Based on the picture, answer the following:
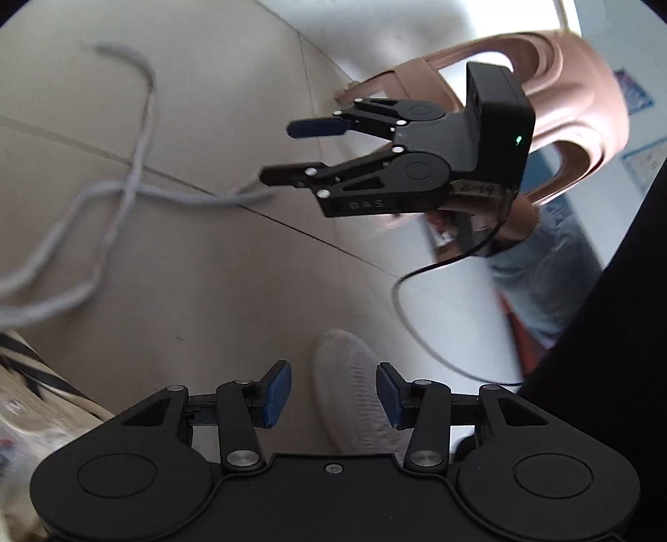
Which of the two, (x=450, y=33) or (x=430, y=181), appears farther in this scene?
(x=450, y=33)

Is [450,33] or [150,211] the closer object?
[150,211]

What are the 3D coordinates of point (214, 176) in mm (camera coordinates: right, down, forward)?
(-109, -102, 252)

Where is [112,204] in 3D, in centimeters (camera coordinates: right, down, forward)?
(-14.9, -5.7, 16.3)

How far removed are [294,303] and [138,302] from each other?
13.8 cm

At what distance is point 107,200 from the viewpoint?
0.160 metres

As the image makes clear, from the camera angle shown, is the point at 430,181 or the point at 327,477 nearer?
the point at 327,477

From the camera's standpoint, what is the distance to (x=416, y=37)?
2.182 ft

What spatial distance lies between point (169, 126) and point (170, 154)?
37mm

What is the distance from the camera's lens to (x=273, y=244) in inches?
10.96

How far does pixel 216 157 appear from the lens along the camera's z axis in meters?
0.261

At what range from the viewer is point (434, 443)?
6.5 centimetres

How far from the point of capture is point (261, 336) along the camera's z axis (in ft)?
0.742

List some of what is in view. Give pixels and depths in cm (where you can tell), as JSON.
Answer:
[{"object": "grey lace", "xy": [125, 192]}, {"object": "tiled floor", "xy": [209, 292], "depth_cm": 20.7}]

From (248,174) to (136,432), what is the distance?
0.274m

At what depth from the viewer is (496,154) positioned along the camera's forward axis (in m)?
0.146

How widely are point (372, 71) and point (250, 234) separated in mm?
821

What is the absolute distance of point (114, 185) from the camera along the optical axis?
16.4 cm
